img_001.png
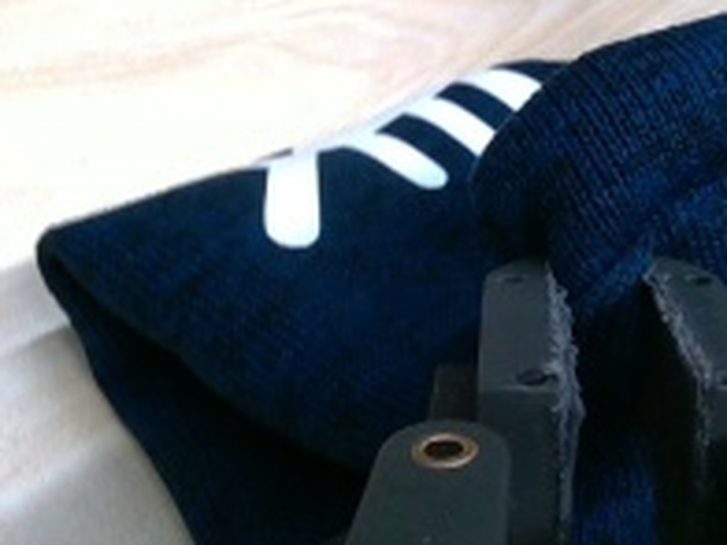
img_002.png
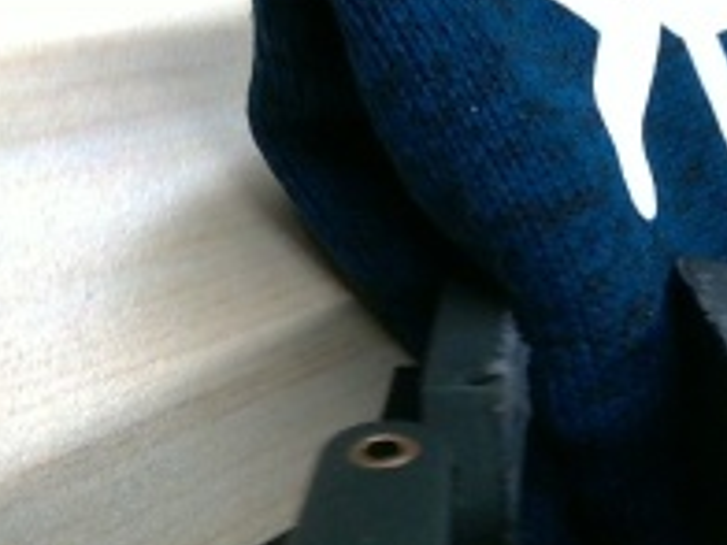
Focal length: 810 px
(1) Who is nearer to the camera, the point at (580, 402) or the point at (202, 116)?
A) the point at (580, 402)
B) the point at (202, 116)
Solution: A) the point at (580, 402)
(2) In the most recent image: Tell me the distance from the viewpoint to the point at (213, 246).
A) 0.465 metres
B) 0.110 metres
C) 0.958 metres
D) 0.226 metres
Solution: B) 0.110 metres
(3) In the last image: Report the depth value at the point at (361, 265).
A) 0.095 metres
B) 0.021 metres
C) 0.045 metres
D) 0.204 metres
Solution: A) 0.095 metres
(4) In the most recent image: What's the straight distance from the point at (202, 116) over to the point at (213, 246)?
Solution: 0.020 metres
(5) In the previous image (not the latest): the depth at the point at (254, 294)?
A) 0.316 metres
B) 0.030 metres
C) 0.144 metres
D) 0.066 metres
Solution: C) 0.144 metres
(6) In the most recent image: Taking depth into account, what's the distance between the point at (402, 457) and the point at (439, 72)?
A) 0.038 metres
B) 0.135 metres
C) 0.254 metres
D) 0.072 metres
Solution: A) 0.038 metres
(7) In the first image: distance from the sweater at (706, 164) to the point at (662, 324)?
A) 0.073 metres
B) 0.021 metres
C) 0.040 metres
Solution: C) 0.040 metres
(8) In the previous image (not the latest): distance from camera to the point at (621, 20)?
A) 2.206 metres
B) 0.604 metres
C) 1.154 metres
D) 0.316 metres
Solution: D) 0.316 metres
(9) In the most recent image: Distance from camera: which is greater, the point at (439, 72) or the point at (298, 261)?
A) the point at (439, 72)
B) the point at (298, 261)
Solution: B) the point at (298, 261)
